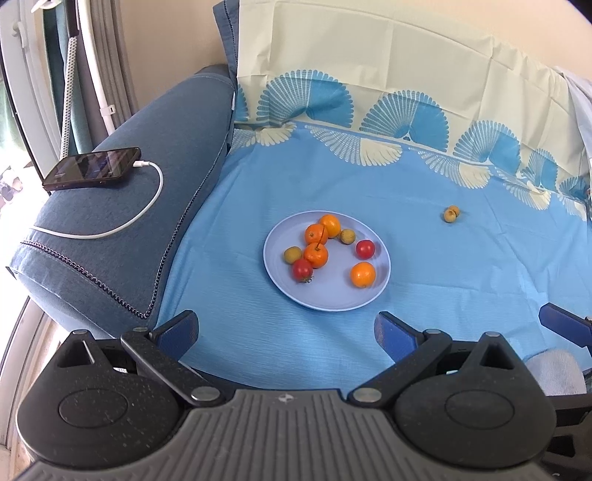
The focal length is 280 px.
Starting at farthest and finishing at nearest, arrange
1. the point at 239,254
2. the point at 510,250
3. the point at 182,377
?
the point at 510,250
the point at 239,254
the point at 182,377

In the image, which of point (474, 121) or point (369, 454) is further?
point (474, 121)

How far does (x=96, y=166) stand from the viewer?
28.8cm

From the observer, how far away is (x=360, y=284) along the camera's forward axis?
372 millimetres

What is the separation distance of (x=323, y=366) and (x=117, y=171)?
0.35 metres

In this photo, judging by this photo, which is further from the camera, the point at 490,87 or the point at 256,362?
the point at 490,87

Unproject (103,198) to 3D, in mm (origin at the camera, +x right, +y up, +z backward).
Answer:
(-222, 58, -273)

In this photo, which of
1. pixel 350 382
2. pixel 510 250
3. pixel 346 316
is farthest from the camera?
pixel 510 250

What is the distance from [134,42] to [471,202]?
1.15m

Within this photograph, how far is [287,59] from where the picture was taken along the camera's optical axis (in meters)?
0.56

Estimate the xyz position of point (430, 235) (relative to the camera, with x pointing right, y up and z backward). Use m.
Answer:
(0.264, 0.023, -0.466)

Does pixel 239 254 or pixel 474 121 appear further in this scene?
pixel 474 121

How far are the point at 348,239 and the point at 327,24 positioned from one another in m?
0.53

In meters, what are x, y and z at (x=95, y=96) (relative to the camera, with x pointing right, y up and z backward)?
(-0.550, 0.430, -0.550)

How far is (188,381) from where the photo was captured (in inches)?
2.56

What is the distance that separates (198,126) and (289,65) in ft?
0.96

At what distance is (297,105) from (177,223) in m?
0.43

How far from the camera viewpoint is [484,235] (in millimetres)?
474

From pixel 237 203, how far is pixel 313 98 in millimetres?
354

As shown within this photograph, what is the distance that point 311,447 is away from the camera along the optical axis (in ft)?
0.14

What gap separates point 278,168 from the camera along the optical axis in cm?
55.9

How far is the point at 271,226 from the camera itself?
453mm

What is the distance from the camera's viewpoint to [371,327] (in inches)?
13.68
